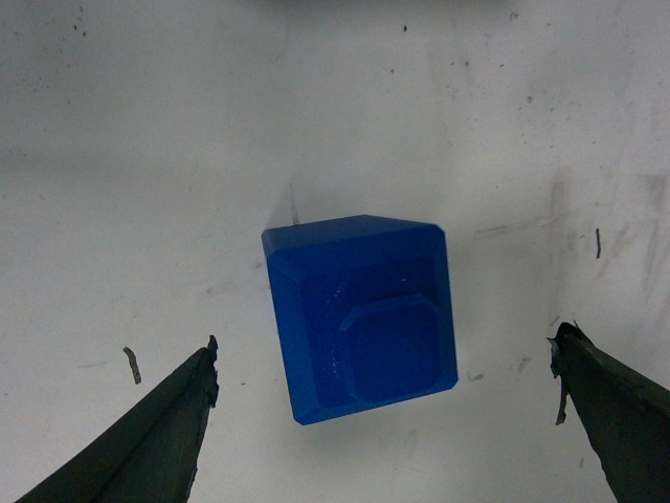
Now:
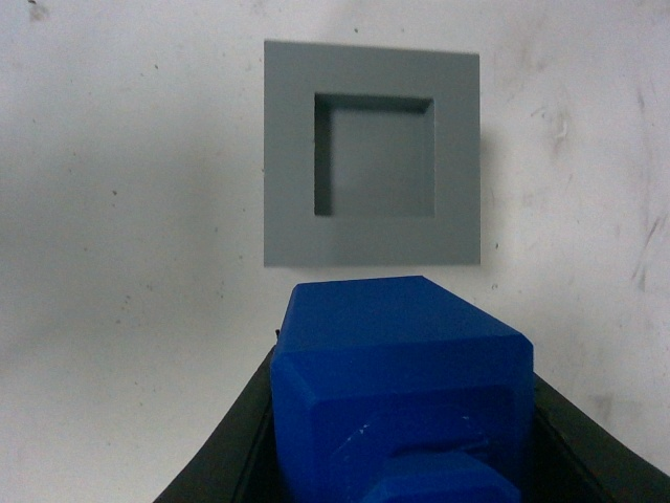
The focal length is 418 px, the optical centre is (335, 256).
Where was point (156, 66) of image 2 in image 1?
out of view
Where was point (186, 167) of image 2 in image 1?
out of view
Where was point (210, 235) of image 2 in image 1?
out of view
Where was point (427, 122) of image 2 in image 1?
out of view
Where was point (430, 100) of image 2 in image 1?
out of view
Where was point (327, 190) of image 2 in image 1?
out of view
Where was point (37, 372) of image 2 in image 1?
out of view
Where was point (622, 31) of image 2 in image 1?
out of view
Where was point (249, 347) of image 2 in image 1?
[150, 121]
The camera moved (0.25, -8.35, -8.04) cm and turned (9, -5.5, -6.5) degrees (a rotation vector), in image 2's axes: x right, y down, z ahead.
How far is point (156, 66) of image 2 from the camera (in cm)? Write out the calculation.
Same point in image 1: out of view, so can't triangulate
Estimated depth ≈ 23.5 cm
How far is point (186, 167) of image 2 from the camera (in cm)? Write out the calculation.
Same point in image 1: out of view, so can't triangulate
Estimated depth ≈ 23.8 cm
